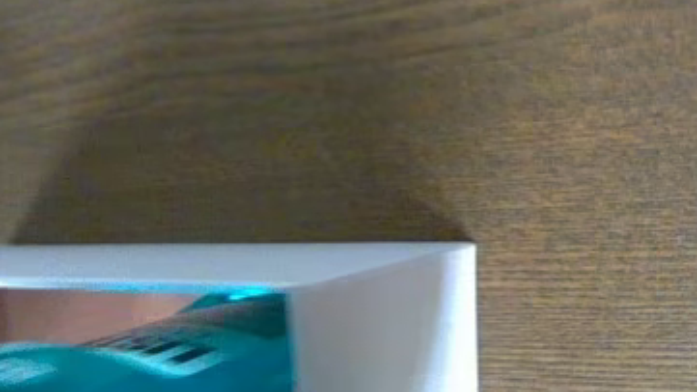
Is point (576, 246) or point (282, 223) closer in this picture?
point (576, 246)

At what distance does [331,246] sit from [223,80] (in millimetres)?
69

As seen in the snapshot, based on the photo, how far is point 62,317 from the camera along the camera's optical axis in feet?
0.788

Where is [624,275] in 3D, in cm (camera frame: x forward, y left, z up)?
(15.3, -7.0, -2.0)

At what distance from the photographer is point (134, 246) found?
0.727 feet

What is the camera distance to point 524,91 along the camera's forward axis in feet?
0.542

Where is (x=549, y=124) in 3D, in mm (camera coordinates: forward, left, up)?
(162, -53, 19)

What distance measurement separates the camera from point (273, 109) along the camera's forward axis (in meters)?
0.201

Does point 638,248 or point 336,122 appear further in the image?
point 336,122

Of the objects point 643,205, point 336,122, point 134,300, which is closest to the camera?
point 643,205

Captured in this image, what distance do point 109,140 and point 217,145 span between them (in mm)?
48

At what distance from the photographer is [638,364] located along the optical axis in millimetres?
151

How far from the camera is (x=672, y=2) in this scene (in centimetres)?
14.8

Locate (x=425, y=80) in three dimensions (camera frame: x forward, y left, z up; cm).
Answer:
(17.8, -2.2, 3.3)

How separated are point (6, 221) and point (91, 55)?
0.254 ft

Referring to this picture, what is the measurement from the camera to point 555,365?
0.161 m

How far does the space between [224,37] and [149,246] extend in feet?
0.243

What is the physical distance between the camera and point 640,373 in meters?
0.151

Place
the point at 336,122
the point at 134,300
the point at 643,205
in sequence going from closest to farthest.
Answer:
the point at 643,205 < the point at 336,122 < the point at 134,300

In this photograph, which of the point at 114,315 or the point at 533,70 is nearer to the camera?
the point at 533,70

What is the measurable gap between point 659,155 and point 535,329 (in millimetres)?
55

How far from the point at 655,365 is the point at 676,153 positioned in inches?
2.10

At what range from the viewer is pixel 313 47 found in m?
0.195
